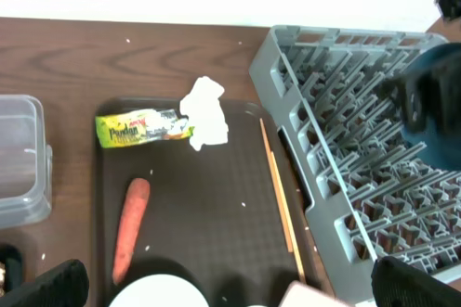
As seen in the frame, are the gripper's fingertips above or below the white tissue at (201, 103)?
Below.

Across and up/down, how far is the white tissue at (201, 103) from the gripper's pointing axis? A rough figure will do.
Left: 5 cm, down: 5 cm.

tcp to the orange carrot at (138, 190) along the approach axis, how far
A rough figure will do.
28 cm.

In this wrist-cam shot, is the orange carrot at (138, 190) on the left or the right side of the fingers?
Left.

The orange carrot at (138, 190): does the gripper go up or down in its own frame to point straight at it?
Down.

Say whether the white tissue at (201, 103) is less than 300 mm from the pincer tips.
Nope.

